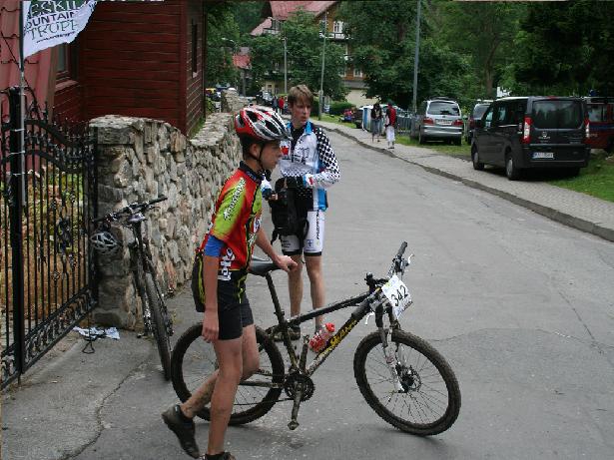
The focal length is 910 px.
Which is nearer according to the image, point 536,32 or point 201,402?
point 201,402

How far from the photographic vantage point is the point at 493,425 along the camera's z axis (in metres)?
5.29

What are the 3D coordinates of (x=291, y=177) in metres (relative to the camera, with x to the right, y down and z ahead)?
(-0.12, -0.39, 6.74)

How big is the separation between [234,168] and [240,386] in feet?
32.4

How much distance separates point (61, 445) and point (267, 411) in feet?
3.76

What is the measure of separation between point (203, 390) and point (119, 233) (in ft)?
8.10

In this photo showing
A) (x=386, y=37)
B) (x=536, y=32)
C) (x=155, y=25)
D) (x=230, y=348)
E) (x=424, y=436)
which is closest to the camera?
(x=230, y=348)

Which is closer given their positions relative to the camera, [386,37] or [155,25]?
[155,25]

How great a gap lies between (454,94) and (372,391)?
53771 mm

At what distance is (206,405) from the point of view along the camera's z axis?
4848mm

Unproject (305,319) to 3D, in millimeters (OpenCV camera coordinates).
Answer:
(-11, 495, 4988)

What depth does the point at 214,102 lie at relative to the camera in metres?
32.3

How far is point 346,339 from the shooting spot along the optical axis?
7152mm

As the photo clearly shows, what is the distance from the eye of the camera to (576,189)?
19.7m

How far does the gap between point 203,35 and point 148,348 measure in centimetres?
1856

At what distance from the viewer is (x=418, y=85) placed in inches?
2258

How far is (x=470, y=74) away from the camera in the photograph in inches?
2884

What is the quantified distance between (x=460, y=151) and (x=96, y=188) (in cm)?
2692

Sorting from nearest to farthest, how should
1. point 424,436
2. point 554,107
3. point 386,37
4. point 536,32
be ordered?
point 424,436, point 554,107, point 536,32, point 386,37

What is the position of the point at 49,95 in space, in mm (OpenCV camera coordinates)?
(-3450, -1805, 12133)

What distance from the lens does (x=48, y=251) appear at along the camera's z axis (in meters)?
5.98

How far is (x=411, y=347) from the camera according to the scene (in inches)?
192
